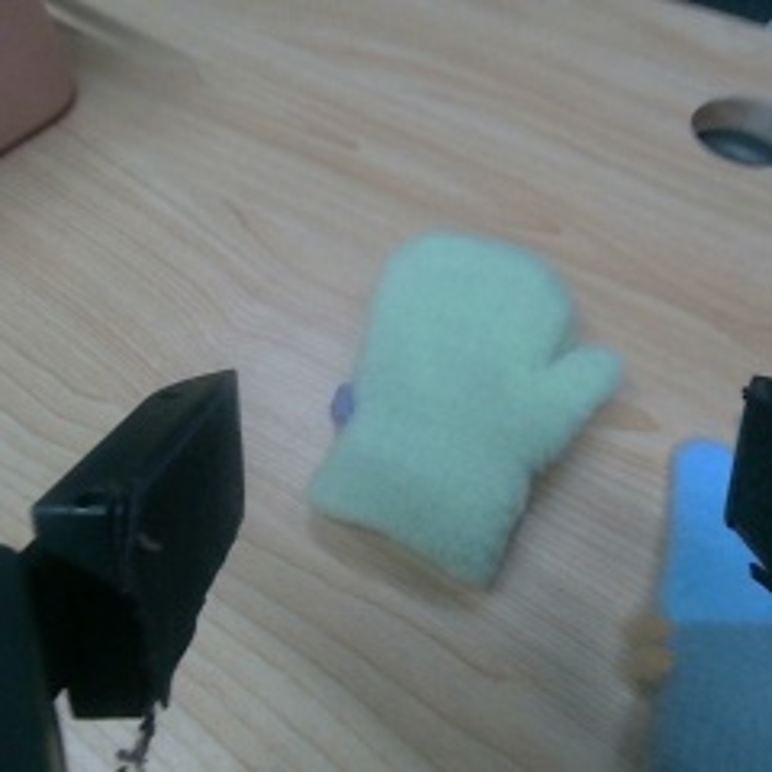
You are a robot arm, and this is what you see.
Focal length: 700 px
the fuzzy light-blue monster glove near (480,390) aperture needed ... 2.8 inches
